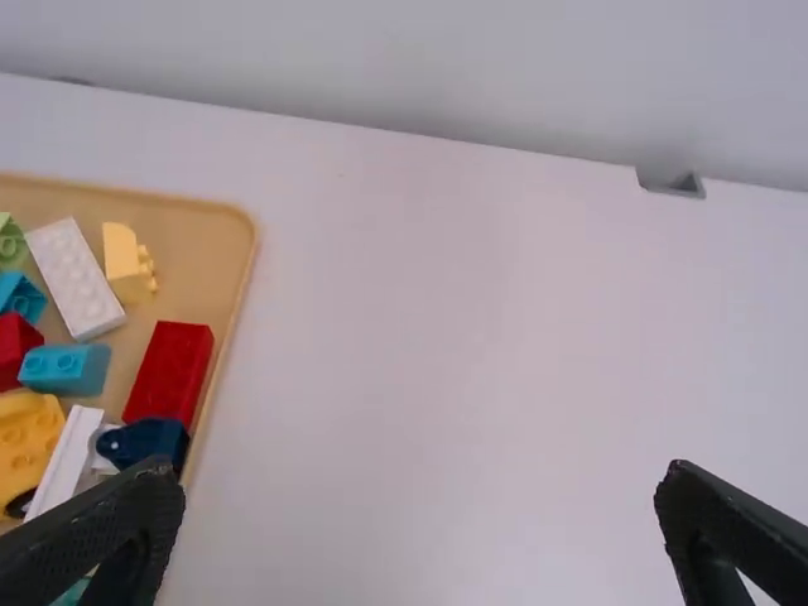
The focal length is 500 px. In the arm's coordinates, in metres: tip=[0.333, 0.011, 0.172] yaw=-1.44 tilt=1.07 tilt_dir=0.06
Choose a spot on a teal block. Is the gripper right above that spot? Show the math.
Teal block: pixel (54, 369)
Going straight down, the gripper lands at: (373, 592)
Offset right in the picture ~ -0.184 m
Offset up in the picture ~ 0.103 m
Picture right, in the arm's axes = (cos(yaw), sin(yaw)) = (cos(-1.44), sin(-1.44)) = (0.130, -0.991)
Picture up, in the arm's axes = (-sin(yaw), cos(yaw)) = (0.991, 0.130)
Move = offset right * picture right + offset up * picture up = -0.184 * (0.130, -0.991) + 0.103 * (0.991, 0.130) = (0.078, 0.196) m
Goal = tip + move = (0.333, 0.011) + (0.078, 0.196) = (0.411, 0.207) m
Distance to move = sqrt(0.078**2 + 0.196**2) = 0.211 m
Lined up (within 0.02 m)? 0.211 >= 0.02, so no
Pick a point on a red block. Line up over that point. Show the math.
Red block: pixel (172, 371)
Going straight down, the gripper lands at: (373, 592)
Offset right in the picture ~ -0.123 m
Offset up in the picture ~ 0.108 m
Picture right, in the arm's axes = (cos(yaw), sin(yaw)) = (cos(-1.44), sin(-1.44)) = (0.130, -0.991)
Picture up, in the arm's axes = (-sin(yaw), cos(yaw)) = (0.991, 0.130)
Move = offset right * picture right + offset up * picture up = -0.123 * (0.130, -0.991) + 0.108 * (0.991, 0.130) = (0.091, 0.136) m
Goal = tip + move = (0.333, 0.011) + (0.091, 0.136) = (0.424, 0.147) m
Distance to move = sqrt(0.091**2 + 0.136**2) = 0.164 m
Lined up before moving (within 0.02 m)? 0.164 >= 0.02, so no
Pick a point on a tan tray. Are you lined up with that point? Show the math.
Tan tray: pixel (200, 243)
Going straight down, the gripper lands at: (373, 592)
Offset right in the picture ~ -0.138 m
Offset up in the picture ~ 0.222 m
Picture right, in the arm's axes = (cos(yaw), sin(yaw)) = (cos(-1.44), sin(-1.44)) = (0.130, -0.991)
Picture up, in the arm's axes = (-sin(yaw), cos(yaw)) = (0.991, 0.130)
Move = offset right * picture right + offset up * picture up = -0.138 * (0.130, -0.991) + 0.222 * (0.991, 0.130) = (0.202, 0.166) m
Goal = tip + move = (0.333, 0.011) + (0.202, 0.166) = (0.535, 0.177) m
Distance to move = sqrt(0.202**2 + 0.166**2) = 0.261 m
Lined up (within 0.02 m)? 0.261 >= 0.02, so no
